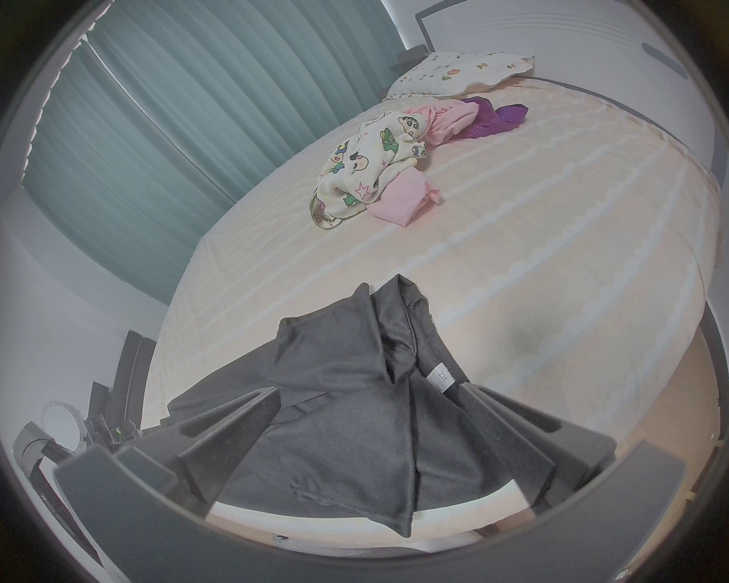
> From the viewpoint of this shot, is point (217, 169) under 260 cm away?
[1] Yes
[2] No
[1]
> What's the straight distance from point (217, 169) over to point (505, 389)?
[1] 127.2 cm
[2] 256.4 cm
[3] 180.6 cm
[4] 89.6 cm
[3]
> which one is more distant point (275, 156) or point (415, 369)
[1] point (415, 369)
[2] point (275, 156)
[2]
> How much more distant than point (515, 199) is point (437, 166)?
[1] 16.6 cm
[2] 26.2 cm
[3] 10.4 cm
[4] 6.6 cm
[3]
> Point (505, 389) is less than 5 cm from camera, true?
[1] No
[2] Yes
[1]
